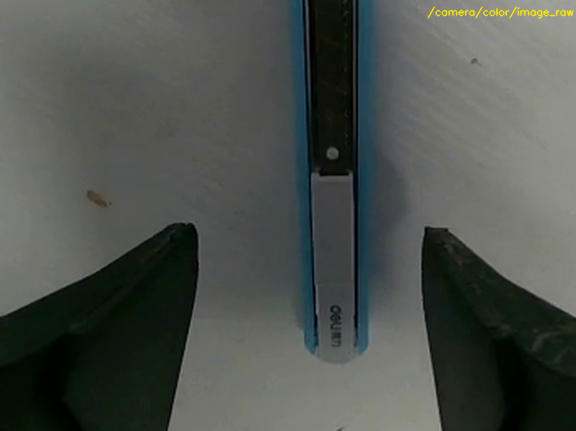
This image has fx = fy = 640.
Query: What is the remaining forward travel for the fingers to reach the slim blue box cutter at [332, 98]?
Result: 19 mm forward.
